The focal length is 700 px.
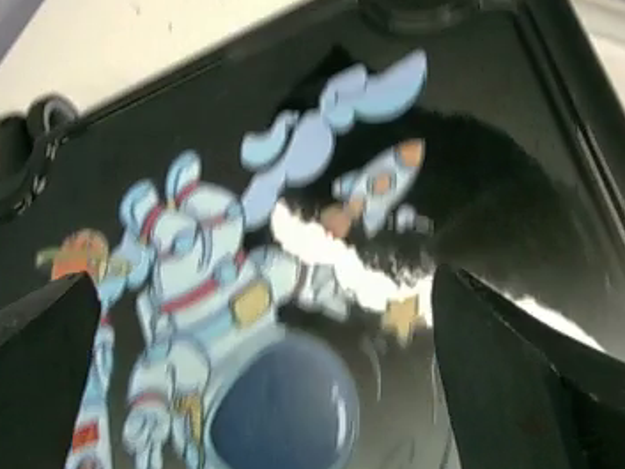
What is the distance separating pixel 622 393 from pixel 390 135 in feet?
0.772

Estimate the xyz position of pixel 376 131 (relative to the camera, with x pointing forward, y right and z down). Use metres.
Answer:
(0.309, 0.028, -0.046)

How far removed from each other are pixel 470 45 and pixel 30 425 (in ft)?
0.811

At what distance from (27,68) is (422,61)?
56.2 cm

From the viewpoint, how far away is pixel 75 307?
0.131 meters

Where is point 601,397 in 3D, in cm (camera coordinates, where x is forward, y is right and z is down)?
(7.7, 3.1, 1.8)

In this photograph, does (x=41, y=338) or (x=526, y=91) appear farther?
(x=526, y=91)

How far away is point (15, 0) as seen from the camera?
0.735 m

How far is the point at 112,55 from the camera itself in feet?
2.278

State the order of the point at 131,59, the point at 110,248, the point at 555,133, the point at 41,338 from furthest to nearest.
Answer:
the point at 131,59, the point at 110,248, the point at 555,133, the point at 41,338

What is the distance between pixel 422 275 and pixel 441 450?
6.9 cm

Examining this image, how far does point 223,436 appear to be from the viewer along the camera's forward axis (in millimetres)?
305

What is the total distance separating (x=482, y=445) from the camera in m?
0.108

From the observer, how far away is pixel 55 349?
116mm

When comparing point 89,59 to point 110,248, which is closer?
point 110,248

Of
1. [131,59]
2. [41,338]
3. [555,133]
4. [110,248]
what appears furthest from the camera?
[131,59]

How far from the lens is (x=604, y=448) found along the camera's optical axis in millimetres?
67

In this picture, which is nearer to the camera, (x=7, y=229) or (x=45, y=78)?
(x=7, y=229)

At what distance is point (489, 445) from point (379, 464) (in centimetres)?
18.5

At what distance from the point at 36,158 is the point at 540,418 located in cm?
37.4

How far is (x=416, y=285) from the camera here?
0.954 ft

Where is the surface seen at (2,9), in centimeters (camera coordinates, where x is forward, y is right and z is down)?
(72.8, -34.2, -24.7)

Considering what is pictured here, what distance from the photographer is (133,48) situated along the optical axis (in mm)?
689
